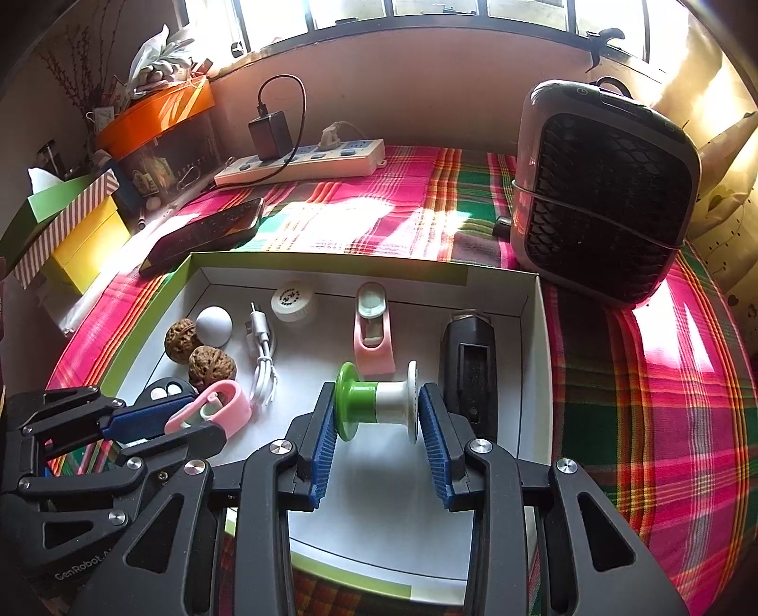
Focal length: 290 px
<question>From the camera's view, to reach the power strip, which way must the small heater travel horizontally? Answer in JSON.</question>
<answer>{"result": "left"}</answer>
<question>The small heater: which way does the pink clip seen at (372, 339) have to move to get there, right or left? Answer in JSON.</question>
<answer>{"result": "right"}</answer>
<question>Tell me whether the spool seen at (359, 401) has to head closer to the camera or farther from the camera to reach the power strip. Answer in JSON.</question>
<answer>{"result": "farther"}</answer>
